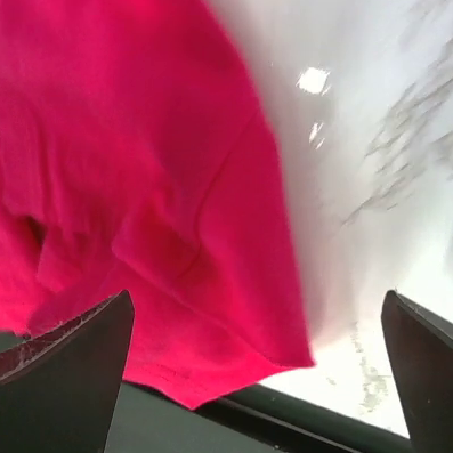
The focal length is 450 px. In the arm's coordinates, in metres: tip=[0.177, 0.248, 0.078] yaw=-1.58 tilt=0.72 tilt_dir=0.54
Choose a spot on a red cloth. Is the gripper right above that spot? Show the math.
Red cloth: pixel (107, 145)
Where the gripper would land: (317, 253)
Offset right in the image ≈ -0.095 m
Offset up in the image ≈ 0.050 m
Image right, in the arm's axes = (cos(yaw), sin(yaw)) = (cos(-1.58), sin(-1.58)) = (-0.009, -1.000)
Image up, in the arm's axes = (-sin(yaw), cos(yaw)) = (1.000, -0.009)
Move = offset right × image right + offset up × image up = -0.095 × (-0.009, -1.000) + 0.050 × (1.000, -0.009) = (0.051, 0.095) m
Goal = tip + move = (0.177, 0.248) + (0.051, 0.095) = (0.228, 0.343) m
Length of the move = √(0.051² + 0.095²) = 0.108 m
Lined up (within 0.02 m)? 0.108 ≥ 0.02, so no
